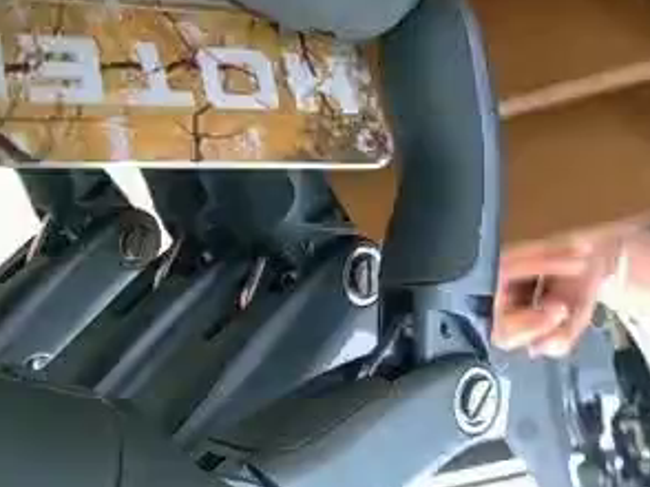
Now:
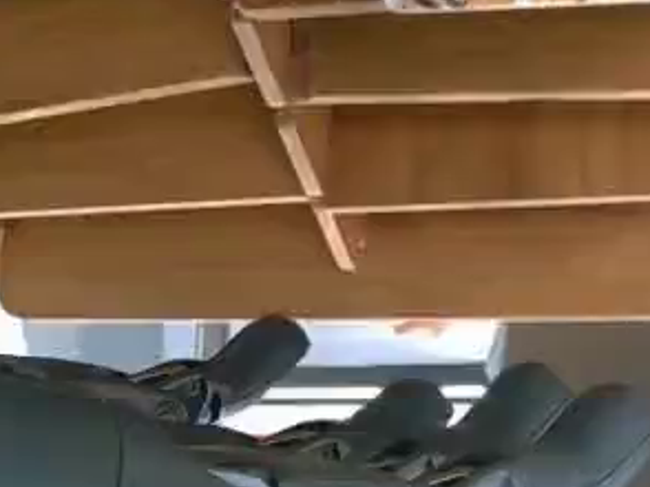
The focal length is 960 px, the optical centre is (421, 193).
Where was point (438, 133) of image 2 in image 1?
out of view
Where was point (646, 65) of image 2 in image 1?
out of view
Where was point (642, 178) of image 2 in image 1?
out of view
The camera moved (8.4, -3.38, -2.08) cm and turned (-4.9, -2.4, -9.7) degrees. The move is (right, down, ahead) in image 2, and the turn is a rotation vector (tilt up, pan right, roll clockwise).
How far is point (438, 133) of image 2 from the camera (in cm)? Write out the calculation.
Match in image 1: out of view, so can't triangulate
Depth ≈ 19.6 cm
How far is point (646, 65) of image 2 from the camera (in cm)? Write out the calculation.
Match in image 1: out of view, so can't triangulate
Depth ≈ 16.6 cm
